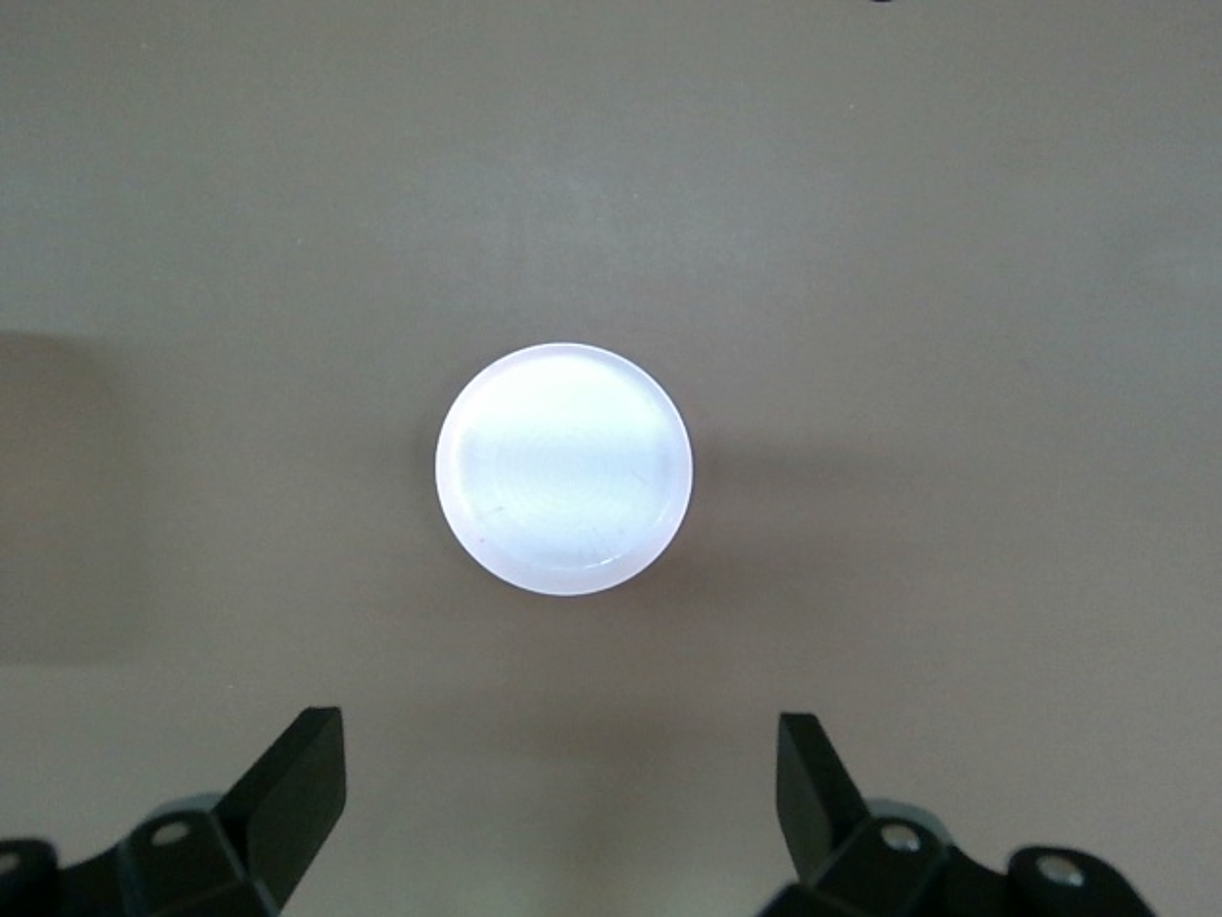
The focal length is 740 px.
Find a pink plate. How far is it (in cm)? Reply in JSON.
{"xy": [564, 470], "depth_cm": 54.6}
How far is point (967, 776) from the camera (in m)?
0.589
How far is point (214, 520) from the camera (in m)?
0.555
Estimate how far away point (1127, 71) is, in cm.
50.0
